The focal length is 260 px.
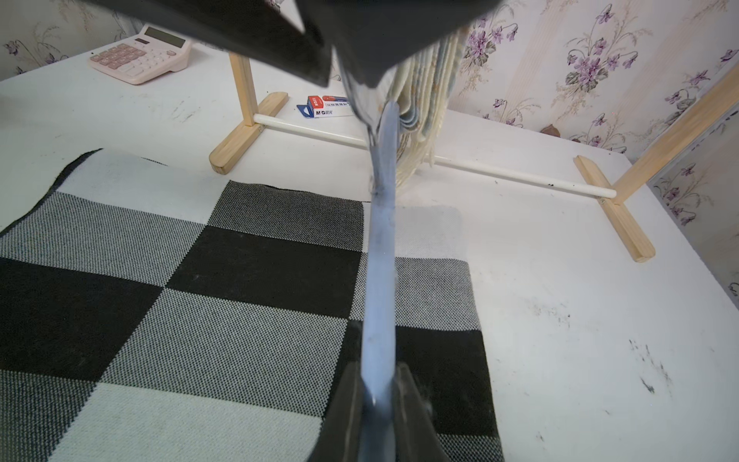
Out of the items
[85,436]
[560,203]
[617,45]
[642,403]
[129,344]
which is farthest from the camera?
[617,45]

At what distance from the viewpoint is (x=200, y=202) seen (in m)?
0.299

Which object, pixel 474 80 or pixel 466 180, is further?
pixel 474 80

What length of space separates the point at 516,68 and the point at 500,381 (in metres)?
0.551

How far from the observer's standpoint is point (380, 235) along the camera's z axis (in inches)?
4.10

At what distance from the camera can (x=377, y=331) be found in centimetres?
8.5

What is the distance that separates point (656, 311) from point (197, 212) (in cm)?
54.2

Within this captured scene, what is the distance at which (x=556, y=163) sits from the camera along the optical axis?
1.594 ft

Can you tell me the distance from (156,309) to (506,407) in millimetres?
308

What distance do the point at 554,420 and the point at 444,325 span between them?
0.111m

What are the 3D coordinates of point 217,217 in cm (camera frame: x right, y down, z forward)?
(-17.3, -1.2, 29.0)

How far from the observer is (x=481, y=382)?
213 millimetres

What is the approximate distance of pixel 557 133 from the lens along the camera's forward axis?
1.877 ft

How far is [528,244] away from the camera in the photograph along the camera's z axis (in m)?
0.342

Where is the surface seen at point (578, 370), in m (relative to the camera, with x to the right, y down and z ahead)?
(0.198, 0.126, 0.248)

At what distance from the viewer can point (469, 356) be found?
0.742ft

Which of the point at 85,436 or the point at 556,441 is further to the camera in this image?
the point at 556,441
